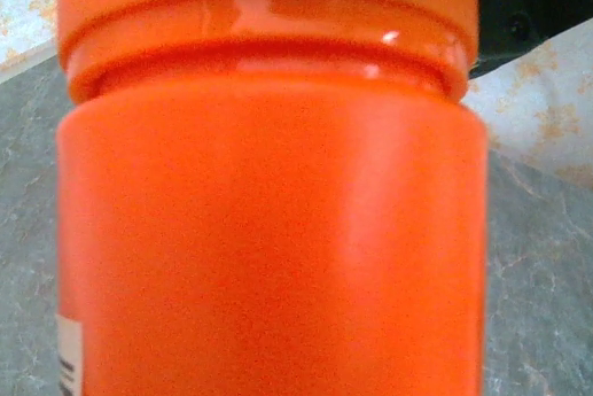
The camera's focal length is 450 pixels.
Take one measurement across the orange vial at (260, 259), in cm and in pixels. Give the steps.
Physical span: about 5.3 cm
Endpoints: (60, 259), (483, 259)
Apparent span = 483 - 60 = 423 px
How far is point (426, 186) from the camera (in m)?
0.050
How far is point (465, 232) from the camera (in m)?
0.053
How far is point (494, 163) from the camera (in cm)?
57.5
